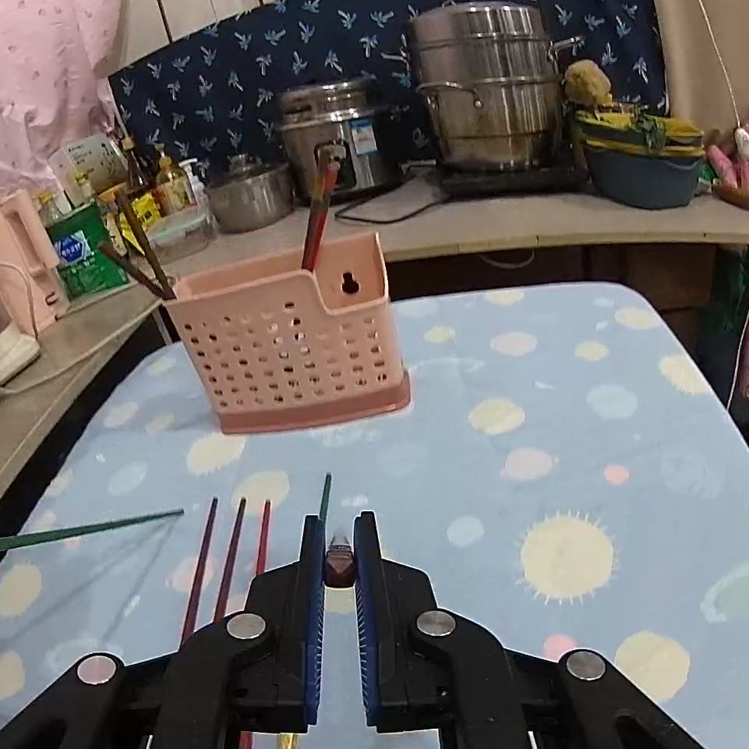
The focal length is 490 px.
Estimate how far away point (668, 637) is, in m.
0.204
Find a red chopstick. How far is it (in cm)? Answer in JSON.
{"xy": [196, 590], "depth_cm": 31.9}
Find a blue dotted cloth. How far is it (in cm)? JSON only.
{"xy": [568, 481], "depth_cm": 31.3}
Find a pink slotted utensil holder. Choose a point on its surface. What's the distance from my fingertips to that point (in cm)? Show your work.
Where the fingertips would meet: at (344, 545), depth ≈ 12.9 cm
Pink slotted utensil holder: at (287, 348), depth ≈ 39.4 cm
Forward = object depth - fingertip depth = 39.4 - 12.9 = 26.5 cm
Right of the fingertips ≈ -4.5 cm
Down from the fingertips ≈ -8.9 cm
Total distance = sqrt(forward^2 + right^2 + down^2) = sqrt(26.5^2 + (-4.5)^2 + (-8.9)^2) = 28.3 cm
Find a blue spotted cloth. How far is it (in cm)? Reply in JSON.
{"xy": [204, 94], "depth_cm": 103.8}
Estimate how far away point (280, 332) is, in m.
0.385
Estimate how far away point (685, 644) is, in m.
0.196
